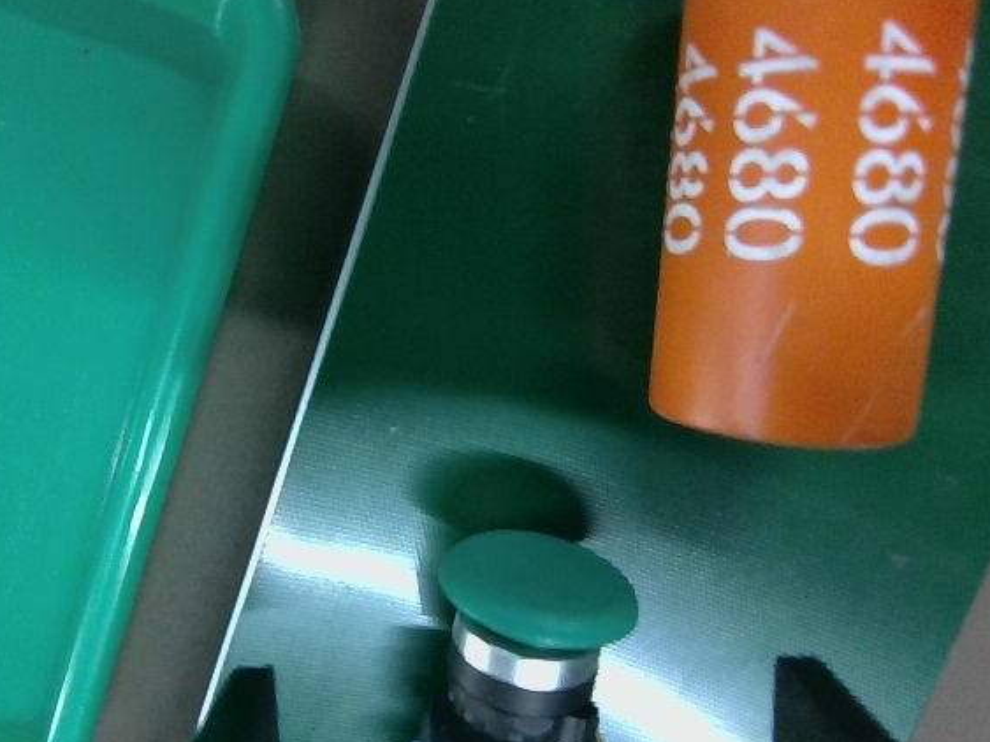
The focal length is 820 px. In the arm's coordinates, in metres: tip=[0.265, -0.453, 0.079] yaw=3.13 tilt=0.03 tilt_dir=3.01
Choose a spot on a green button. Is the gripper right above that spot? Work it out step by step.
Green button: at (544, 591)
Where the gripper would land: (519, 679)
Gap right in the image ~ 0.004 m
Gap up in the image ~ 0.020 m
Image right, in the arm's axes = (cos(yaw), sin(yaw)) = (cos(3.13), sin(3.13)) = (-1.000, 0.012)
Image up, in the arm's axes = (-sin(yaw), cos(yaw)) = (-0.012, -1.000)
Move = gap right * image right + gap up * image up = 0.004 * (-1.000, 0.012) + 0.020 * (-0.012, -1.000) = (-0.004, -0.020) m
Target = tip + move = (0.265, -0.453) + (-0.004, -0.020) = (0.261, -0.473) m
Distance to move = sqrt((-0.004)**2 + (-0.020)**2) = 0.02040 m
Lined up (within 0.02 m)? 0.02040 >= 0.02, so no
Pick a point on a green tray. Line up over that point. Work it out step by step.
Green tray: at (87, 108)
Where the gripper would land: (519, 679)
Gap right in the image ~ -0.106 m
Gap up in the image ~ 0.126 m
Image right, in the arm's axes = (cos(yaw), sin(yaw)) = (cos(3.13), sin(3.13)) = (-1.000, 0.012)
Image up, in the arm's axes = (-sin(yaw), cos(yaw)) = (-0.012, -1.000)
Move = gap right * image right + gap up * image up = -0.106 * (-1.000, 0.012) + 0.126 * (-0.012, -1.000) = (0.104, -0.127) m
Target = tip + move = (0.265, -0.453) + (0.104, -0.127) = (0.369, -0.580) m
Distance to move = sqrt(0.104**2 + (-0.127)**2) = 0.164 m
Lined up before moving (within 0.02 m)? 0.164 >= 0.02, so no
